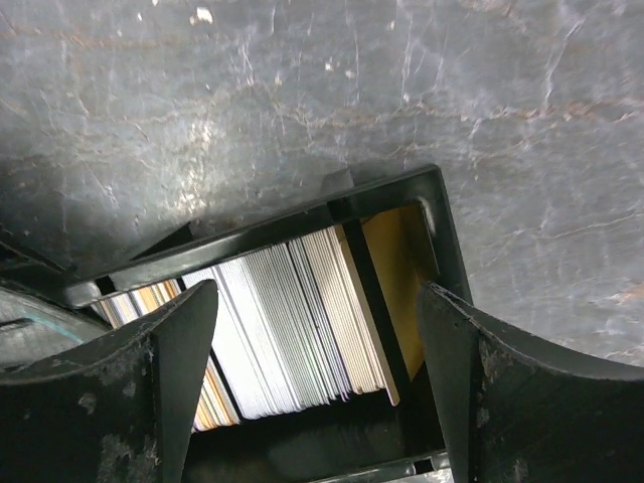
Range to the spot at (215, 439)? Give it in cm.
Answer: 20.0 centimetres
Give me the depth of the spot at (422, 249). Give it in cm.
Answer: 16.3 centimetres
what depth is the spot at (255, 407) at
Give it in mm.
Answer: 199 millimetres
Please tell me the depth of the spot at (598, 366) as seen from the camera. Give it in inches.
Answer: 2.7 inches
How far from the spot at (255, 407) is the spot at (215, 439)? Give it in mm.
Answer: 27 millimetres
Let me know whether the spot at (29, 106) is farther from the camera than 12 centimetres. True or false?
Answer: true
